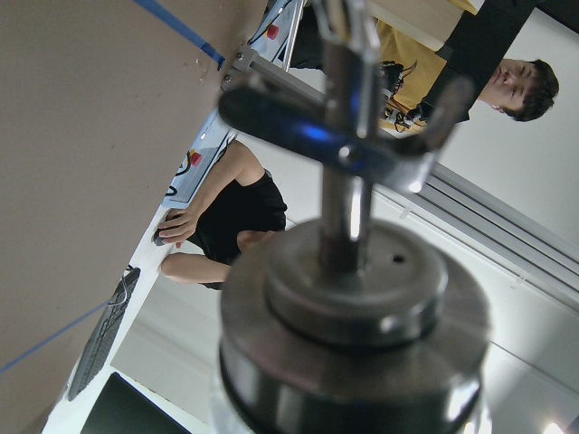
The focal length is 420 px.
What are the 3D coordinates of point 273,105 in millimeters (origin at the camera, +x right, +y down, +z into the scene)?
(-4, -28, 106)

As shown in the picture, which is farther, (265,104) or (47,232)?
(47,232)

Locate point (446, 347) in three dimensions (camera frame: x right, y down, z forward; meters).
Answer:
(0.048, 0.041, 0.129)

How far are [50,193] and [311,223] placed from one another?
27.3 centimetres

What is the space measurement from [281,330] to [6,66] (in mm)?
217

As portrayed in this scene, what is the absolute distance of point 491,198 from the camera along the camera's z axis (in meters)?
0.545

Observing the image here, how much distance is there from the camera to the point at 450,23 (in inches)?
44.04

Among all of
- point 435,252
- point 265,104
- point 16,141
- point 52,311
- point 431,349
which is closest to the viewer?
point 265,104

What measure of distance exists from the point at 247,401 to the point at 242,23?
1.612ft

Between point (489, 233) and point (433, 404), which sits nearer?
point (433, 404)

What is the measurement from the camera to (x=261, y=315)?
0.139m

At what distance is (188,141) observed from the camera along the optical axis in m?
0.582

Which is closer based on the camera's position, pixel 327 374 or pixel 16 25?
pixel 327 374

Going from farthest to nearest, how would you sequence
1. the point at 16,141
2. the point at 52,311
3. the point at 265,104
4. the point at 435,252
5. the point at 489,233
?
the point at 489,233 → the point at 52,311 → the point at 16,141 → the point at 435,252 → the point at 265,104

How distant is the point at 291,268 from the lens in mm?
142

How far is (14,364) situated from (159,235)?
24.60 inches

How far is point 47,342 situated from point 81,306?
0.198ft

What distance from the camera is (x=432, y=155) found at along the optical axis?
0.128 meters

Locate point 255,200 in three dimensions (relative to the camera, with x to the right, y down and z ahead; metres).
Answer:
(-0.124, -0.054, 1.476)

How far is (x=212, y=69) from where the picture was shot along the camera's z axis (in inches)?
20.15

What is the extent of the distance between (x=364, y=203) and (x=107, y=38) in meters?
0.259

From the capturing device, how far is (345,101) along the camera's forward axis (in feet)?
0.381

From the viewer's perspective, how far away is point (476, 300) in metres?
0.146
